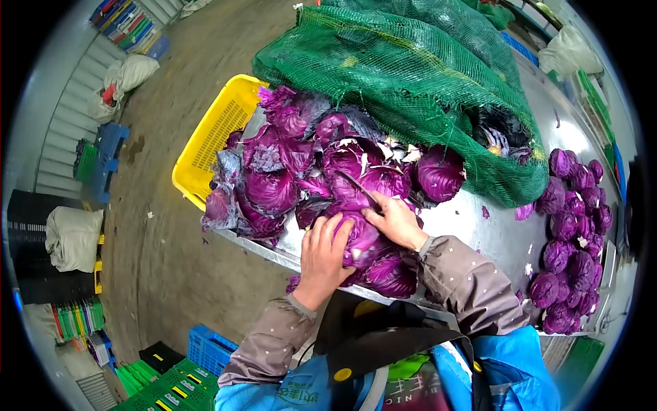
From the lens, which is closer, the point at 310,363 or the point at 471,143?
the point at 310,363

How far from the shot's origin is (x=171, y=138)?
57.87 inches

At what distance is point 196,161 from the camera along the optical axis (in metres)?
0.866

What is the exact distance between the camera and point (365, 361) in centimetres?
20.4

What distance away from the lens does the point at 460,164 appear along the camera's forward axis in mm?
380

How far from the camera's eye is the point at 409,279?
1.355 feet

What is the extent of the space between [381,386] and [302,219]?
354mm

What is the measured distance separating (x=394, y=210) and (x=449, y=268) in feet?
0.429

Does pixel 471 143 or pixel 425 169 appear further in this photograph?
pixel 425 169

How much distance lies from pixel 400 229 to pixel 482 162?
24.5cm

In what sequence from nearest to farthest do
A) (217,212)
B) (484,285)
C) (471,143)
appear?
(484,285)
(471,143)
(217,212)

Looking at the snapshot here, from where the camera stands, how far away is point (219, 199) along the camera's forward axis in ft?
1.611

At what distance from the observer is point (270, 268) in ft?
4.275

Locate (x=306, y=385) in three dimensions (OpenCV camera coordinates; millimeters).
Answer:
(-21, 224, 199)

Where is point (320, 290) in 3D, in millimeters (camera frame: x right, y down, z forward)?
(-2, 129, 320)

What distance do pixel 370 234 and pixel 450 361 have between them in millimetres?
243

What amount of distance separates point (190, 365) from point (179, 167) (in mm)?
1548

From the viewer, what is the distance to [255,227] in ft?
1.426

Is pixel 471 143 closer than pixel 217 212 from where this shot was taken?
Yes

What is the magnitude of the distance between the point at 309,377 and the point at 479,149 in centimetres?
45.7

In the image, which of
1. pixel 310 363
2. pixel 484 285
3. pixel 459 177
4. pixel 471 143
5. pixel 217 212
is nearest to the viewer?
pixel 484 285

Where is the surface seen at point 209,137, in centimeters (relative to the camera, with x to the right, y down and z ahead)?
(-54.5, -35.0, 86.8)

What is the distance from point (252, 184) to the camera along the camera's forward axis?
1.475 ft
